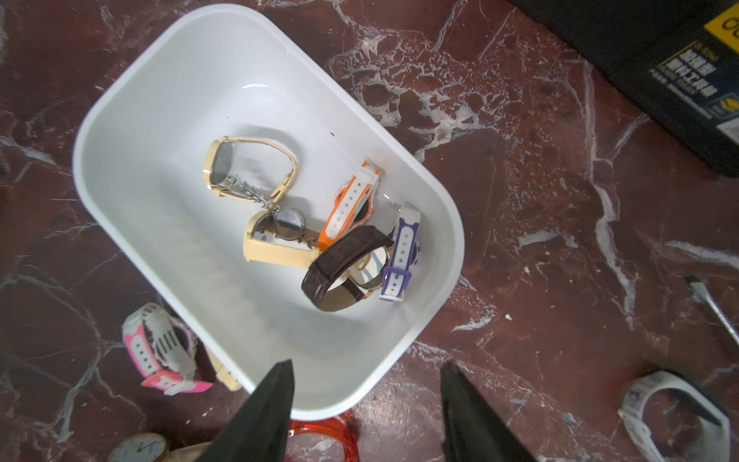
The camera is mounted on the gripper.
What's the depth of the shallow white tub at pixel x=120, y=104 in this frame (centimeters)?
Estimated at 17.8 cm.
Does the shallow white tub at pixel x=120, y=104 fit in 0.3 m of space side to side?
Yes
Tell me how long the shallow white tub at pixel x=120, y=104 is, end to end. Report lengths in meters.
close to 0.248 m
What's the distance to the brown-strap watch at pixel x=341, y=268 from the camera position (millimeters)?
Close to 165 mm.
